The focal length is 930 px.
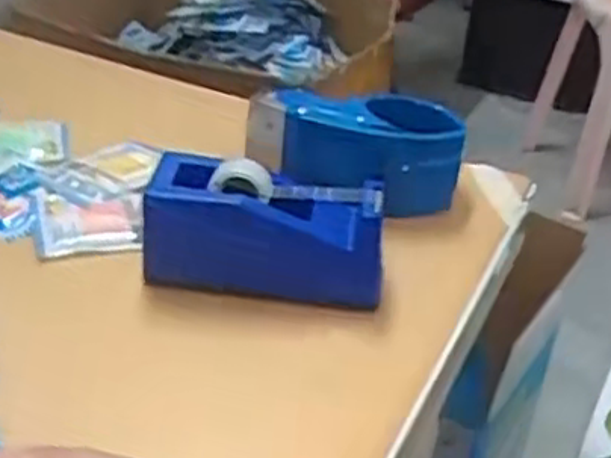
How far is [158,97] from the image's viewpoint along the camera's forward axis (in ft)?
2.850

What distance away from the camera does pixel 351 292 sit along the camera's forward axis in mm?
591

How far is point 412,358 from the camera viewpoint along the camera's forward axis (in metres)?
0.829

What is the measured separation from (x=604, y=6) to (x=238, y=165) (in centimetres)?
134.4

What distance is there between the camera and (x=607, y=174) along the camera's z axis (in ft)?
6.578

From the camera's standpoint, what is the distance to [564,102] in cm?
199.3

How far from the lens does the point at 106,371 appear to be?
60.7 centimetres

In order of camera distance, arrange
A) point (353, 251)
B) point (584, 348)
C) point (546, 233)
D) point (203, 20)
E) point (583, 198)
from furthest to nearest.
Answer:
1. point (583, 198)
2. point (584, 348)
3. point (203, 20)
4. point (546, 233)
5. point (353, 251)

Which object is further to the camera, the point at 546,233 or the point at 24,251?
the point at 546,233

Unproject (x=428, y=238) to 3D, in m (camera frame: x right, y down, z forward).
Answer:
(0.094, 0.007, 0.708)

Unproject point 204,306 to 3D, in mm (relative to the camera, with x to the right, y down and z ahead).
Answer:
(-63, 48, 581)

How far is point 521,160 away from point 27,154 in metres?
1.637

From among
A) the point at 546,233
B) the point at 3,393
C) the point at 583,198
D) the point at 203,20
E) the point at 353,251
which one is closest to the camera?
the point at 353,251

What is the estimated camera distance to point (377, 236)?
56.8cm

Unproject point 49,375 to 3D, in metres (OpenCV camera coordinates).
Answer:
(-0.171, 0.098, 0.623)

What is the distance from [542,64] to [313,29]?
45.05 inches

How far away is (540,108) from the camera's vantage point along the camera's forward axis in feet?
6.710

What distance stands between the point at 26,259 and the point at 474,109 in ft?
5.936

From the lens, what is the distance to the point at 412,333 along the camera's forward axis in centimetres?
81.3

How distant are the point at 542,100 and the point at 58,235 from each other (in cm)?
157.8

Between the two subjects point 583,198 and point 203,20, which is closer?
point 203,20

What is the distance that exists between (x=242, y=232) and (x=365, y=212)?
75 millimetres
